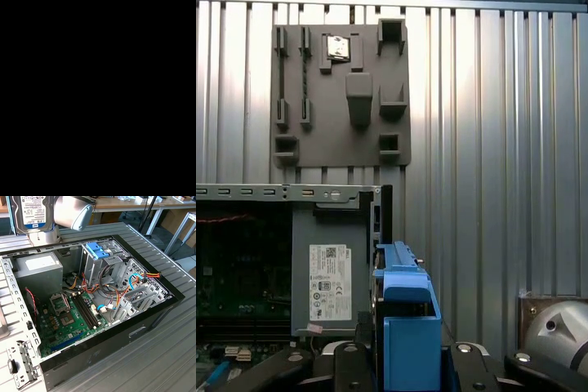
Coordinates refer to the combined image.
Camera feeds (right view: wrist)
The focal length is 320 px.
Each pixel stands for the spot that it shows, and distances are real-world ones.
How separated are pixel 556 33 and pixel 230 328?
2.217ft

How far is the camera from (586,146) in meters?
0.53

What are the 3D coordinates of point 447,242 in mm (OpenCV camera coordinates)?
(86, 72, 498)

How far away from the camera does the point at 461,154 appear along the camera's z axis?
1.662ft

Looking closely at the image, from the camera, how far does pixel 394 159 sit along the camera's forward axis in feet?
1.61

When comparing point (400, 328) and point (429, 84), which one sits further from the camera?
point (429, 84)

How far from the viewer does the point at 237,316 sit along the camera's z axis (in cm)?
45.1

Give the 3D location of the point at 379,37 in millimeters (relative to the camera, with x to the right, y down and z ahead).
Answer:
(-18, -228, 463)

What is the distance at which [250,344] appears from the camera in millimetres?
447

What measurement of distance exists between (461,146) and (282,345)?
397 mm

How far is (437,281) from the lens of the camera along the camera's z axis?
49.5cm

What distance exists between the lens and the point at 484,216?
0.51m

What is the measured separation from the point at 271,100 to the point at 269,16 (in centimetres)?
13.3

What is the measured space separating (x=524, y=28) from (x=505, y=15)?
3.8 centimetres

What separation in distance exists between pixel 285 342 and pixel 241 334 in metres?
0.06

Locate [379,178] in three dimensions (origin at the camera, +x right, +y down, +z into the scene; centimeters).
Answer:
(-2.0, -2.7, 49.6)

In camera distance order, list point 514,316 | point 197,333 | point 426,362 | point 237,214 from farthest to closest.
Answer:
point 514,316, point 197,333, point 237,214, point 426,362

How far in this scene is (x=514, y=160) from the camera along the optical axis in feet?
1.68

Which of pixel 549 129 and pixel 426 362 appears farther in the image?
pixel 549 129

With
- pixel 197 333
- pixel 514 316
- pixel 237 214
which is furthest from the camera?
pixel 514 316

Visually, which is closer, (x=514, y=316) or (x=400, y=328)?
(x=400, y=328)

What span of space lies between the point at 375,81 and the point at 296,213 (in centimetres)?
26.4

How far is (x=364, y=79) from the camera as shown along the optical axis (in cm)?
35.2
